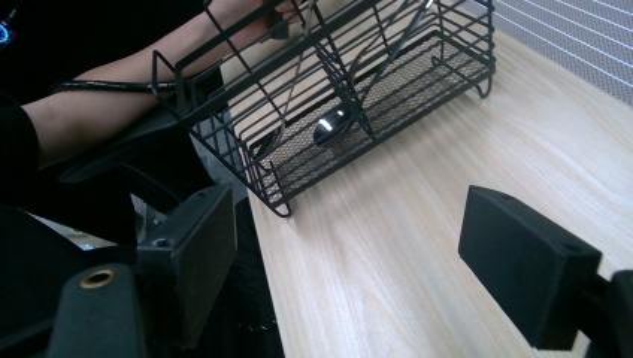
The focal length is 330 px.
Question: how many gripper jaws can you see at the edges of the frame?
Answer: Two black gripper jaws are visible, one on each side.

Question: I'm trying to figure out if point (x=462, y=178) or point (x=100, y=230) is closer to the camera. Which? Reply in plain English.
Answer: The closer one is point (x=462, y=178).

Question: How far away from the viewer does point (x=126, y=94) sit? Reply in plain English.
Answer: It's 399 mm away.

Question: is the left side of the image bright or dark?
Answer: Mostly dark

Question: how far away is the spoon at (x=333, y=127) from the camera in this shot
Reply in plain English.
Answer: Estimated at 265 mm.

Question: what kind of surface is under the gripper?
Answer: It's a light wood-grain tabletop.

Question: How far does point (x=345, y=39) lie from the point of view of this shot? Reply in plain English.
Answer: About 395 mm.

